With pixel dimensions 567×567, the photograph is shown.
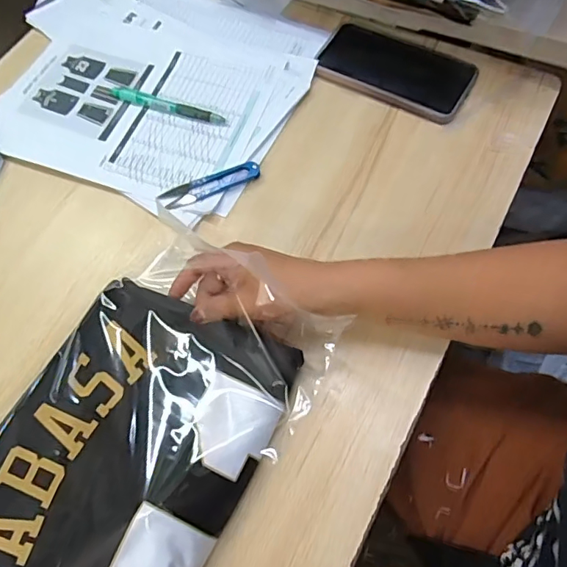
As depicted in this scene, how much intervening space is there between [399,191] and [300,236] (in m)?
0.109

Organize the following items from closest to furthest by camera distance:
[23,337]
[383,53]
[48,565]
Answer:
[48,565]
[23,337]
[383,53]

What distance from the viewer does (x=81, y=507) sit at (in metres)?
0.359

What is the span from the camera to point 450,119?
51.8 cm

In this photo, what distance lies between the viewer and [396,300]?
0.379 m

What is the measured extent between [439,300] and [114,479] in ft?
0.892

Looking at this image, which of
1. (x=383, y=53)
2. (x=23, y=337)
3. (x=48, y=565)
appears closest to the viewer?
(x=48, y=565)

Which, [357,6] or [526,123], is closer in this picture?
[526,123]

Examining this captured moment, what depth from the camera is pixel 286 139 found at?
523 millimetres

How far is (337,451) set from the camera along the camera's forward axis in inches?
15.48

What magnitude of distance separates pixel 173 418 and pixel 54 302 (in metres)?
0.183

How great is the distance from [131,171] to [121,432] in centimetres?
26.5

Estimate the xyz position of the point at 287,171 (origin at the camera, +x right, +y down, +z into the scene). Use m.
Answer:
(0.004, -0.114, 0.509)

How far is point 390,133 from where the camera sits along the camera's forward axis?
1.714 ft

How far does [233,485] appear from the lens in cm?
36.5

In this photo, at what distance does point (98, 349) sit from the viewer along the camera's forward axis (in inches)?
16.25

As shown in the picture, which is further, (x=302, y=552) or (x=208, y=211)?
(x=208, y=211)

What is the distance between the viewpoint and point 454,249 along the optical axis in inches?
18.46

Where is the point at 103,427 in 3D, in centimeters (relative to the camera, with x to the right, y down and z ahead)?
(-13.9, 11.1, 38.6)

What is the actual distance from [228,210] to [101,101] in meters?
0.206

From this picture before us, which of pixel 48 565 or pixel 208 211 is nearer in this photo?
pixel 48 565

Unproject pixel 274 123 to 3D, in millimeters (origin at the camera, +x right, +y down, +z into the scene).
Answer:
(-10, -169, 529)

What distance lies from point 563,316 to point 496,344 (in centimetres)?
5.2
